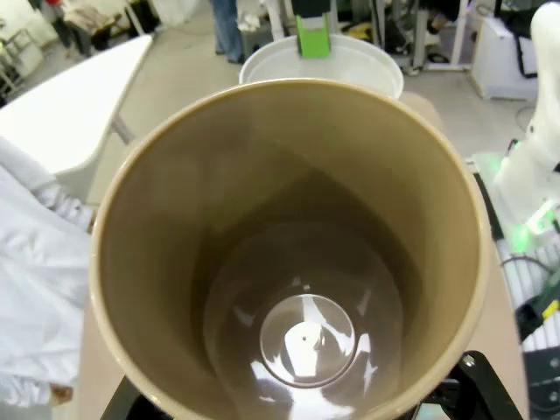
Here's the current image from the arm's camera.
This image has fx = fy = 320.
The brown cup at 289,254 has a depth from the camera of 0.14 meters.
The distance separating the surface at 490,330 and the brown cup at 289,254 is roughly 0.32 meters.
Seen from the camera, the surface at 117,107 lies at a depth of 0.73 meters.
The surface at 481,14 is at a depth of 1.80 meters.
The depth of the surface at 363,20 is 1.91 meters.
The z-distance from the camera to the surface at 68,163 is 0.63 meters.
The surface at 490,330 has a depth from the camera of 0.31 meters.
